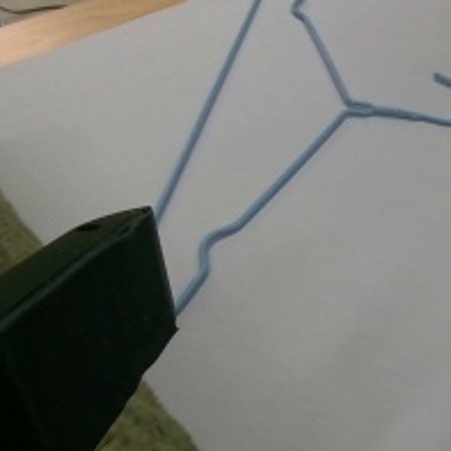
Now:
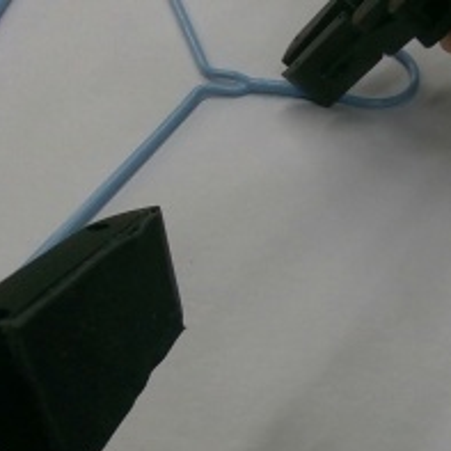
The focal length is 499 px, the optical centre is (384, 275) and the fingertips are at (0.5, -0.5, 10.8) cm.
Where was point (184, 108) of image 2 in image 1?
[335, 123]
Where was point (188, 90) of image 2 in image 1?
[336, 114]
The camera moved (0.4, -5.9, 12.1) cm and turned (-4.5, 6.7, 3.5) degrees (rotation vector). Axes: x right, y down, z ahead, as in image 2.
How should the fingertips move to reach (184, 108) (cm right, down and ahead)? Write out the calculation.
In image 1: (335, 123)
Lens distortion: small
Without the rotation = (335, 123) rotated by (4.5, -6.7, -3.5) degrees = (262, 81)
Shift in x = 262 - 184 = 78 px
Pixels from centre = 262 - 384 = -122 px
Depth = (focal length · move right - pixels from centre · move ahead) / shift = (499 · 0.4 - (-122) · 12.1) / 78 = (199.6 - (-1476.2)) / 78 = 1675.8 / 78 = 21.5 cm
Right of the camera = (x - centre x) · depth / focal length = (184 - 384) · 21.5 / 499 = -8.6 cm
Down from the camera = (y - centre y) · depth / focal length = (108 - 275) · 21.5 / 499 = -7.2 cm
Offset = (right, down, depth) - fingertips = (-8.6, -7.2, 21.5) - (0.5, -0.5, 10.8) = (-9.1, -6.7, 10.7) cm
Between the fingers? no
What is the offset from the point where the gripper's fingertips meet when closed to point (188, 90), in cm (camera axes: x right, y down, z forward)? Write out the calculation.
In image 1: (336, 114)
Lens distortion: small
Without the rotation = (336, 114) rotated by (4.5, -6.7, -3.5) degrees = (262, 71)
Shift in x = 262 - 188 = 74 px
Pixels from centre = 262 - 384 = -122 px
Depth = (focal length · move right - pixels from centre · move ahead) / shift = (499 · 0.4 - (-122) · 12.1) / 74 = (199.6 - (-1476.2)) / 74 = 1675.8 / 74 = 22.6 cm
Right of the camera = (x - centre x) · depth / focal length = (188 - 384) · 22.6 / 499 = -8.9 cm
Down from the camera = (y - centre y) · depth / focal length = (90 - 275) · 22.6 / 499 = -8.4 cm
Offset = (right, down, depth) - fingertips = (-8.9, -8.4, 22.6) - (0.5, -0.5, 10.8) = (-9.4, -7.9, 11.8) cm
Between the fingers? no
